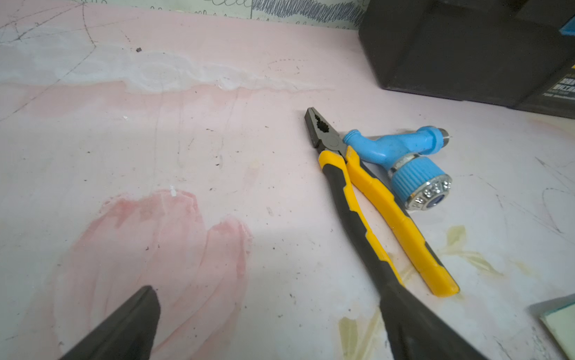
closer to viewer pixel column 433, row 185 vs pixel column 138, row 28: pixel column 433, row 185
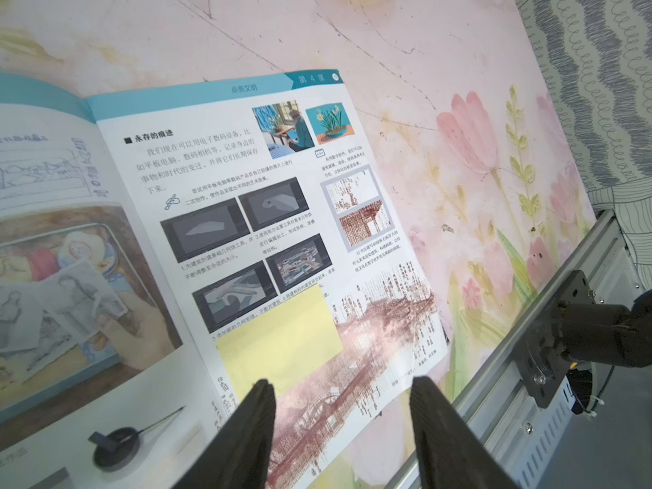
closer to viewer pixel column 47, row 431 vs pixel column 367, row 73: pixel column 47, row 431
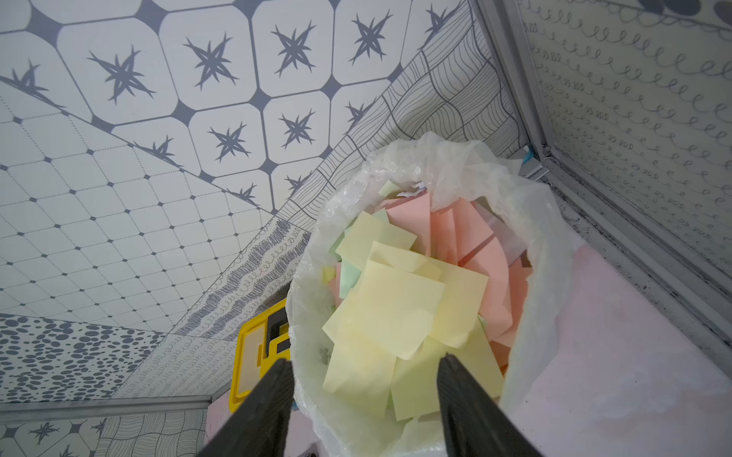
closer to viewer pixel column 515, row 416 vs pixel column 294, row 351: pixel column 294, row 351
